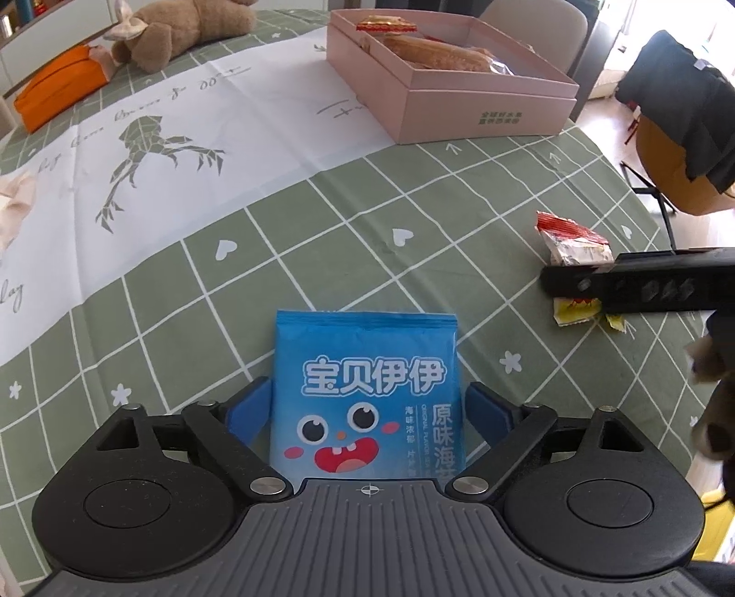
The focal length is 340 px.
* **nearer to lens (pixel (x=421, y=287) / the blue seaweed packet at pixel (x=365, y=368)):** The blue seaweed packet at pixel (x=365, y=368)
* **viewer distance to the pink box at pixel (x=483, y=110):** 239 millimeters
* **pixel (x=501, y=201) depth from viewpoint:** 232 millimeters
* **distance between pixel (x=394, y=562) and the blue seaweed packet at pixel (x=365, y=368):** 102 millimeters
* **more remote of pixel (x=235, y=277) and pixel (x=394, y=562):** Pixel (x=235, y=277)
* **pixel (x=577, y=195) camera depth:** 250 millimeters
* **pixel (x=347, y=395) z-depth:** 137 millimeters
